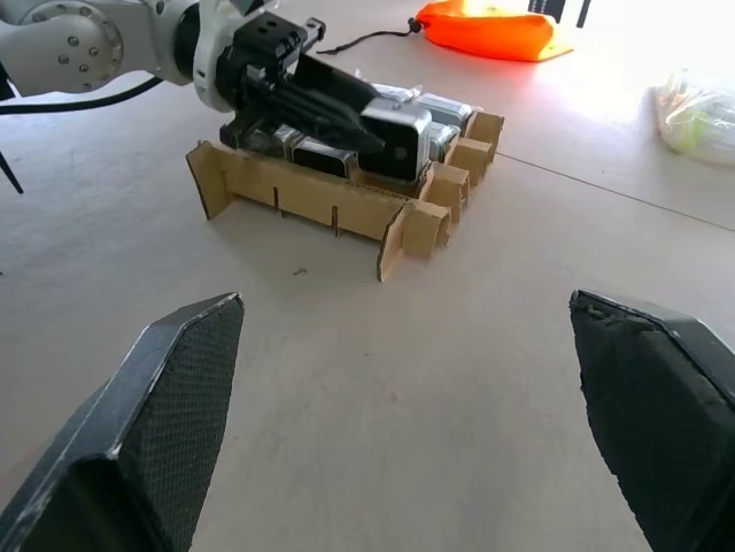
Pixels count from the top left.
Prompt: Distance of pixel <304, 323> from the lens?
Response: About 25.2 centimeters

Prompt: What depth would a depth sensor at the camera report for the spot located at <311, 196>?
Response: About 28.4 centimeters

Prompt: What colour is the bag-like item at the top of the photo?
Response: It is bright orange.

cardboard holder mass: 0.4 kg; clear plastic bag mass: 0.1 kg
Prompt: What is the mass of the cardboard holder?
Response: The cardboard holder's mass is 0.4 kg.

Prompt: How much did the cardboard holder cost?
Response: Can't tell from the photo.

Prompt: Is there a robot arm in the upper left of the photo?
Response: Yes, a robot arm reaches in from the upper left.

Prompt: Does pixel <265, 259> or pixel <713, 121> sit farther from the camera?
Response: Pixel <713, 121>

